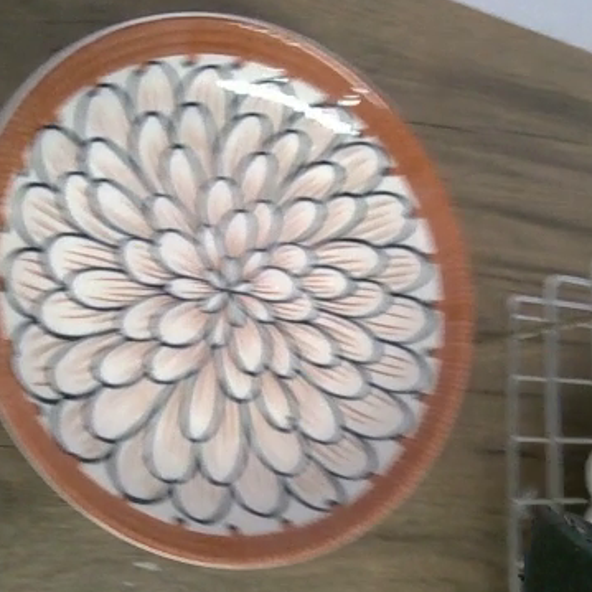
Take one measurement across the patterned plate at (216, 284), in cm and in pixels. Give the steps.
Physical size ≈ 20.2 cm
Edge pixels: (216, 15), (216, 564)
Size in the image = 564 − 15 = 549 px
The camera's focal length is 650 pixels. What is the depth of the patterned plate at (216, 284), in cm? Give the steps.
Depth = focal length × physical size ÷ size in the image = 650 × 20.2 ÷ 549 = 23.9 cm
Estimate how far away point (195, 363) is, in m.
0.255
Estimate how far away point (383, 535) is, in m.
0.304
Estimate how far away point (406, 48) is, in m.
0.354
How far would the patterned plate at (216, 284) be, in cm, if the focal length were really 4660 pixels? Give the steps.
Depth = focal length × physical size ÷ size in the image = 4660 × 20.2 ÷ 549 = 171.5 cm
